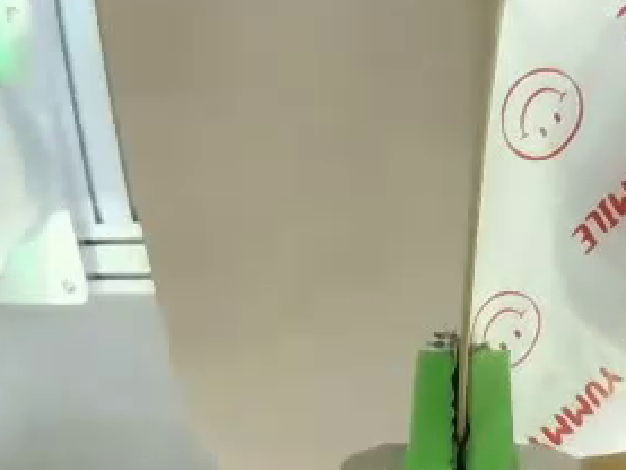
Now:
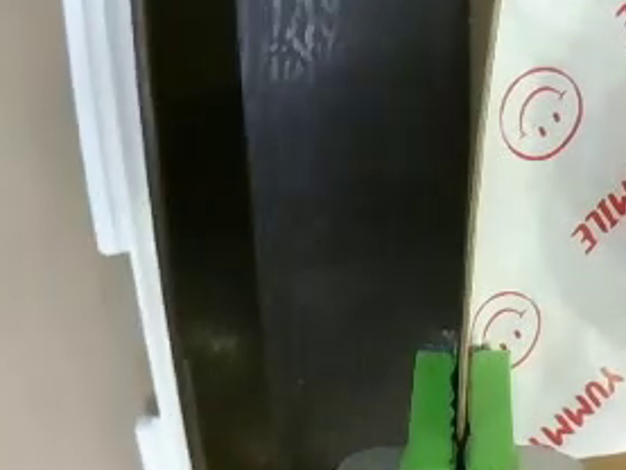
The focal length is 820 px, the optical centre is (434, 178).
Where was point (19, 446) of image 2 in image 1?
[452, 59]
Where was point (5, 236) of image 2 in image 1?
out of view
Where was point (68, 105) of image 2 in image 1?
out of view
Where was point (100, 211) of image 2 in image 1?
out of view
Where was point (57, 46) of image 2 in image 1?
out of view
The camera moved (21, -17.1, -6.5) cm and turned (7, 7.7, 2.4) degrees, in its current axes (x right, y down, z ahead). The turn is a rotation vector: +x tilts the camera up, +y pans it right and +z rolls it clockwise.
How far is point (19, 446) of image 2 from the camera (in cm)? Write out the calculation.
In image 1: (452, 59)
Lens distortion: too large to triangulate
Depth by eye ≈ 43.8 cm
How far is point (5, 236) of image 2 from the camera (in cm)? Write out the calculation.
In image 1: out of view, so can't triangulate
Depth by eye ≈ 40.4 cm
